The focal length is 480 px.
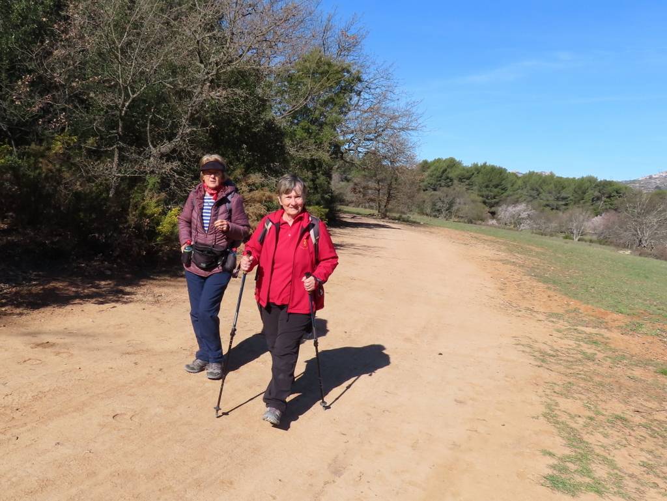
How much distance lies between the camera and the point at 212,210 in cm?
439

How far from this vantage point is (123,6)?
422 inches

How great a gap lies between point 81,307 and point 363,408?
386 centimetres

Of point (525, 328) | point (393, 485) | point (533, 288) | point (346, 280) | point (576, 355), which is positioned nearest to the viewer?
point (393, 485)

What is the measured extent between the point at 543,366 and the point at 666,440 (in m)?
1.83

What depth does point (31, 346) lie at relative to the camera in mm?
4625

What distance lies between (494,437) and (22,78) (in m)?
11.3

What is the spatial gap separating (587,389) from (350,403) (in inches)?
117

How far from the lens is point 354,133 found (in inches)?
1053

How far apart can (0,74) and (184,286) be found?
257 inches

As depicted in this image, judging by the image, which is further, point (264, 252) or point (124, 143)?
point (124, 143)

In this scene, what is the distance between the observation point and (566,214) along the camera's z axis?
2356 inches

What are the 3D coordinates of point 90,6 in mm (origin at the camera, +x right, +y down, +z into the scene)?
(-5265, -5300, 10508)

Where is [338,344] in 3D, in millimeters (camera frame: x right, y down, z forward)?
(62, 1186, 6125)

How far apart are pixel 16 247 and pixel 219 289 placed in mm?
4643

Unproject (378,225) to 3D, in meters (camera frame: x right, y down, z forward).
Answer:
(2.95, -1.61, 31.58)

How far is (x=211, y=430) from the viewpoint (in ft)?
11.9

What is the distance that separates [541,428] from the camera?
14.4 ft

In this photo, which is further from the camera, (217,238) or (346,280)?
(346,280)

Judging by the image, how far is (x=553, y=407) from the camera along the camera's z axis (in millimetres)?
4914

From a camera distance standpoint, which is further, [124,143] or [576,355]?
[124,143]

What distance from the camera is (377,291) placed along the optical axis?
9750 millimetres

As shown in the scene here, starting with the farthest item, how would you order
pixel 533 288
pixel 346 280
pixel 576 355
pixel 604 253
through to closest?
1. pixel 604 253
2. pixel 533 288
3. pixel 346 280
4. pixel 576 355
